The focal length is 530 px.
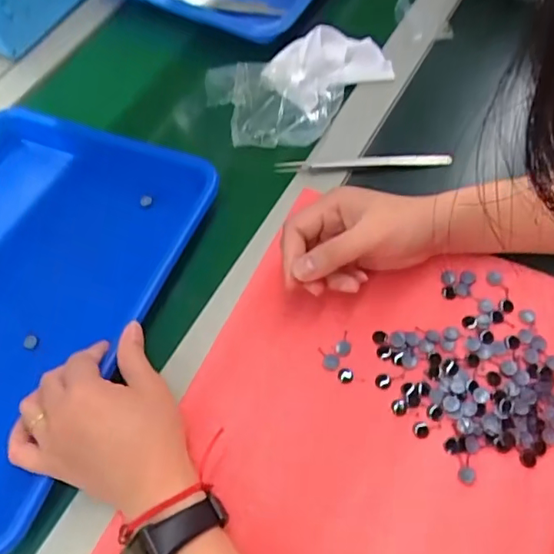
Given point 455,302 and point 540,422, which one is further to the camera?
point 455,302

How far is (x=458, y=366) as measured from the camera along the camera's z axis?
384mm

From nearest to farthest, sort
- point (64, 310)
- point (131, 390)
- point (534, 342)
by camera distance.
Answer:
point (131, 390)
point (534, 342)
point (64, 310)

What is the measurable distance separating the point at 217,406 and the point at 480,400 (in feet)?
0.593

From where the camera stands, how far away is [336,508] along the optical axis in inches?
13.41

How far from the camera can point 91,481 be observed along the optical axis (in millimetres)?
322

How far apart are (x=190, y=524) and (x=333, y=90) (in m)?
0.401

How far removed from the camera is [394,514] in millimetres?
337

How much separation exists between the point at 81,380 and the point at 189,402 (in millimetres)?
77

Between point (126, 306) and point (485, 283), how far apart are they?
0.347m

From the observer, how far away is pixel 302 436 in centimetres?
36.6

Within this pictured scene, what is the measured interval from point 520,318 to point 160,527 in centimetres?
28.5

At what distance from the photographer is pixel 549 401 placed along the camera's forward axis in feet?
1.197

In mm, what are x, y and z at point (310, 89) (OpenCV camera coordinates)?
(33, -185, 527)

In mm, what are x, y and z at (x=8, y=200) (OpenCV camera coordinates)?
(-260, -74, 516)

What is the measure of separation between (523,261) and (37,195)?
17.36 inches

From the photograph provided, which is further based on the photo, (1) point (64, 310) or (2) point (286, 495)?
(1) point (64, 310)

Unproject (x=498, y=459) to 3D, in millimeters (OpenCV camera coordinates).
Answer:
(145, 120, 351)

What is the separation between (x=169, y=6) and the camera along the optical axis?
2.058 feet

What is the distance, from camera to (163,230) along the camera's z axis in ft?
1.683

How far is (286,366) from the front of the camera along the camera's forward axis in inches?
15.28

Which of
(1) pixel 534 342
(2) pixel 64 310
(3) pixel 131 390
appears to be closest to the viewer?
(3) pixel 131 390
